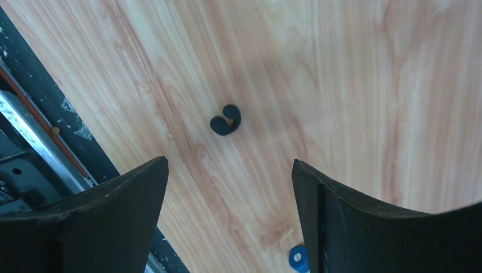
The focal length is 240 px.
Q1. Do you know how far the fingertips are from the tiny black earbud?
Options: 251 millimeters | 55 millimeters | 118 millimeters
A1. 55 millimeters

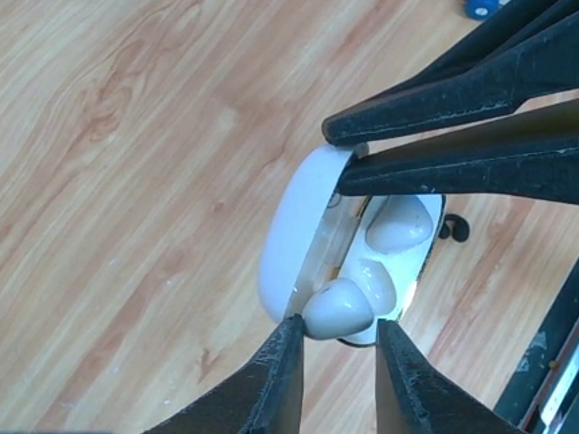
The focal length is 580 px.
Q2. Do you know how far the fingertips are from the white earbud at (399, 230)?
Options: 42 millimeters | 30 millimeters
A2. 30 millimeters

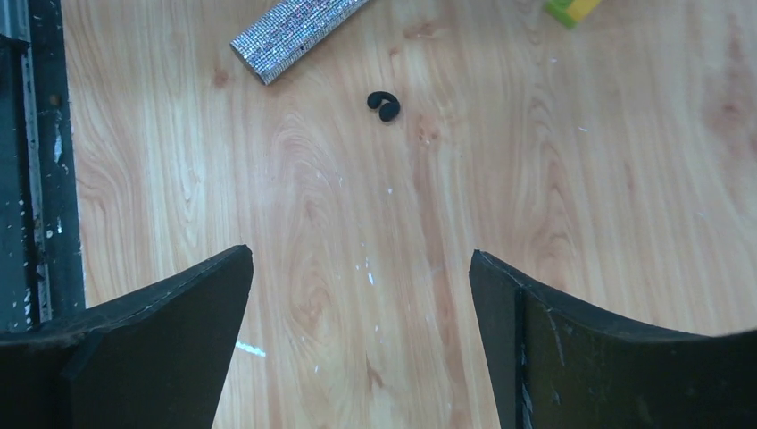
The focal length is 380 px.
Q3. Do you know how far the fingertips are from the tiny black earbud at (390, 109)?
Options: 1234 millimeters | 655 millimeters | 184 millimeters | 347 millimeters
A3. 184 millimeters

